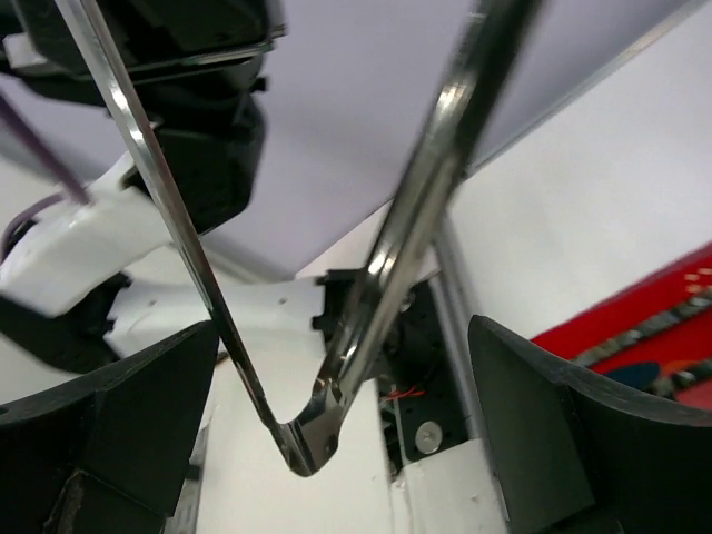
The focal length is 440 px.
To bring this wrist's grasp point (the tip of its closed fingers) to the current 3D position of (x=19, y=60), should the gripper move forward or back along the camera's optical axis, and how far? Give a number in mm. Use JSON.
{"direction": "forward", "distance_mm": 55}

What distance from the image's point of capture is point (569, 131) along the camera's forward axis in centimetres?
48.4

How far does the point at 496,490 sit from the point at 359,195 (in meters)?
0.444

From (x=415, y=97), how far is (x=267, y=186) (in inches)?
9.72

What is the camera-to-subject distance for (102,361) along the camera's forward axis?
1.292ft

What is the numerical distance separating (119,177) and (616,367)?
1.219 feet

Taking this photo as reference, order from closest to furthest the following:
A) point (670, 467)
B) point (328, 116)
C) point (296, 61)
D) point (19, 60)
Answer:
point (670, 467) < point (19, 60) < point (296, 61) < point (328, 116)

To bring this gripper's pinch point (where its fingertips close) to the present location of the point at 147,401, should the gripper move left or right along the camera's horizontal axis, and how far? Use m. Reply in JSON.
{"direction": "left", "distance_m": 0.043}

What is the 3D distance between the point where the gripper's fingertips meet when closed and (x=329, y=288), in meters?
0.256

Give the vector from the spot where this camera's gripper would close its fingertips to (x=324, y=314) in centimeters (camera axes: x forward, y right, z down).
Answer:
(23.7, -2.4, 1.9)

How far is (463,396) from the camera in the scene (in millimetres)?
419

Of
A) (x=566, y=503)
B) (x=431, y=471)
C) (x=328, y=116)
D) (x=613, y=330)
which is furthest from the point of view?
(x=328, y=116)

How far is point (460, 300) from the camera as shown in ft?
1.585

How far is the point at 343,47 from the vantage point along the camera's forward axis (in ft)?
1.682

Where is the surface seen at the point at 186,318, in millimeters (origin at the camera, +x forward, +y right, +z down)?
(388, -152, 43)

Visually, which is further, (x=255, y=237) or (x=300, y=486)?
(x=255, y=237)

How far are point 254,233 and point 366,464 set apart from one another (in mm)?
406

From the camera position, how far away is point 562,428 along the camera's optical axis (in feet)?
0.269

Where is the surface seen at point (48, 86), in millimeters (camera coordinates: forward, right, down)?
(220, -157, -93)

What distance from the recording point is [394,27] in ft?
1.638

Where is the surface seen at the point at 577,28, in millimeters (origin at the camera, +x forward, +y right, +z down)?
(507, 256, -282)

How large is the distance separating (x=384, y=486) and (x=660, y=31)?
1.830 feet

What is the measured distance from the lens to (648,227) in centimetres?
36.7

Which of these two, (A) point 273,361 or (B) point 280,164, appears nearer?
(B) point 280,164

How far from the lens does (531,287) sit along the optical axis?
0.421m

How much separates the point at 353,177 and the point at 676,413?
603 millimetres

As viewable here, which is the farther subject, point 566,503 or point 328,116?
point 328,116
